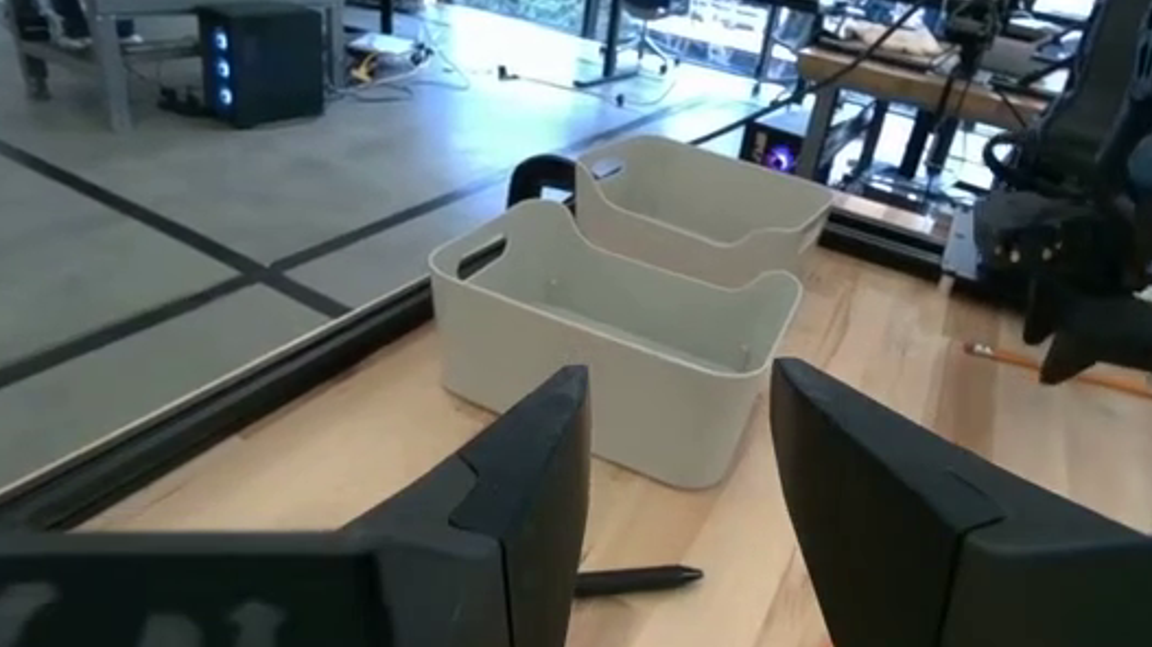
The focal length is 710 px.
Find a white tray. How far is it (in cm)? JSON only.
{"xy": [685, 208], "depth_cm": 64.1}
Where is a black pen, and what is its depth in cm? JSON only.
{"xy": [661, 578], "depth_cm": 31.3}
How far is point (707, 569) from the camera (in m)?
0.33
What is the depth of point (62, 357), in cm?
157.8
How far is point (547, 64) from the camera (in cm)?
452.6
